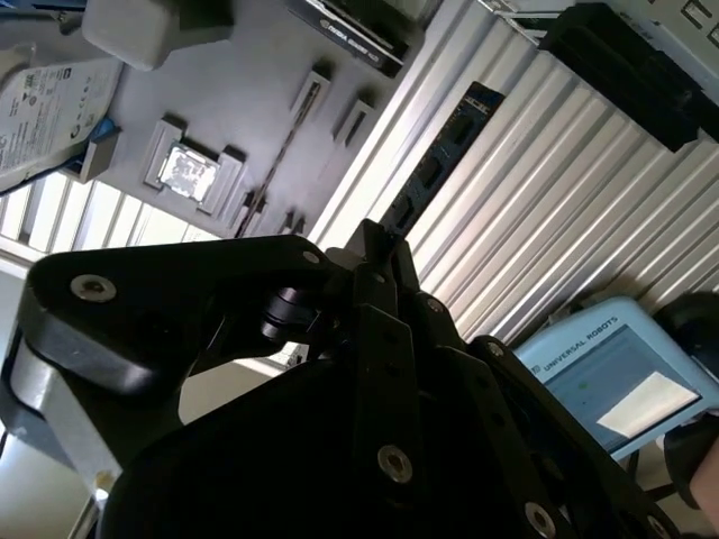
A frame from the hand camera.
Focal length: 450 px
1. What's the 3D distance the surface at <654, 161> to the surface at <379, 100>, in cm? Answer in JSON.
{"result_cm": 23.2}
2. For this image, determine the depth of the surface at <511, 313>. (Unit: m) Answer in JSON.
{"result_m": 0.432}
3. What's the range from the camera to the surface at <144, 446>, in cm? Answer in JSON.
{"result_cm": 6.3}
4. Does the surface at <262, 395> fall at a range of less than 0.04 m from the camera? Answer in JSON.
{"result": false}
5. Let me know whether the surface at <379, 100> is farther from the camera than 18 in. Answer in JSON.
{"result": false}
